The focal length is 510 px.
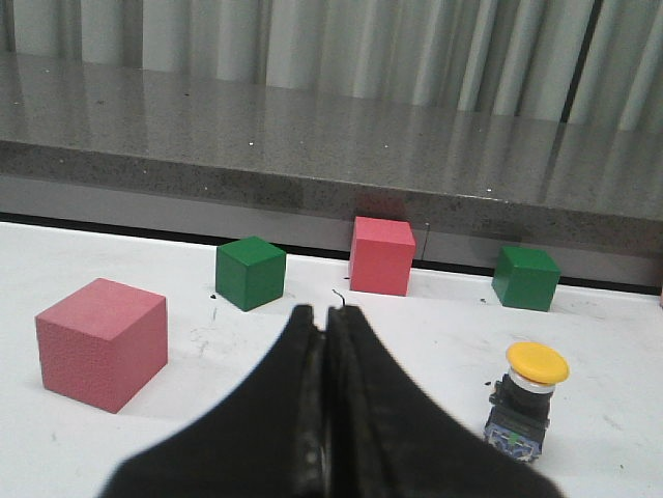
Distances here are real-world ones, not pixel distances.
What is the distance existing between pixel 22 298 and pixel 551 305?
0.516 meters

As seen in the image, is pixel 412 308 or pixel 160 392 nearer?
pixel 160 392

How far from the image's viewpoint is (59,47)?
1.149 m

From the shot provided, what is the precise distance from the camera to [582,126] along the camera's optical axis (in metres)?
1.134

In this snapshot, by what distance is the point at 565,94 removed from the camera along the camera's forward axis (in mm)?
1136

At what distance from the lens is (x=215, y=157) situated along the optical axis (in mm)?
582

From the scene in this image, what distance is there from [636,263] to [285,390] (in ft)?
2.026

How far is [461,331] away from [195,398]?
9.84 inches

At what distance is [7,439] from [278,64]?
0.955m

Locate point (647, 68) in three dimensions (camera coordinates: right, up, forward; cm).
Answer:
(67.7, 33.6, 109.9)

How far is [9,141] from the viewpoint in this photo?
21.57 inches

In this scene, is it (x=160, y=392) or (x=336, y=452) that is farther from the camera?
(x=160, y=392)

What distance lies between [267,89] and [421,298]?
701mm

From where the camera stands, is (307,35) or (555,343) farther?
(307,35)

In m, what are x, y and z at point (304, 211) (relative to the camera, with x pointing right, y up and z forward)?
(-0.032, 0.017, 0.572)

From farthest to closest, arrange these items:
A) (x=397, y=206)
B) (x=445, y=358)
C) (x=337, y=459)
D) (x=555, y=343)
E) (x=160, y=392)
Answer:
(x=397, y=206) > (x=555, y=343) > (x=445, y=358) > (x=160, y=392) > (x=337, y=459)

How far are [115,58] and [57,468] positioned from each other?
1.035m

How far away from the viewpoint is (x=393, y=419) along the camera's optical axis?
7.1cm

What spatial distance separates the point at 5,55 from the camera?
106.6cm

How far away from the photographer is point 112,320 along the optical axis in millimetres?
335

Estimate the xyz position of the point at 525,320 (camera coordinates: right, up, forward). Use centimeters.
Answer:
(19.4, -9.4, 51.3)

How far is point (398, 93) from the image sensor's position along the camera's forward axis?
3.829ft

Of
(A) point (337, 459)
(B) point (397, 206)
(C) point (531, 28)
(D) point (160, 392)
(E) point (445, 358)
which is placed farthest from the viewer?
(C) point (531, 28)
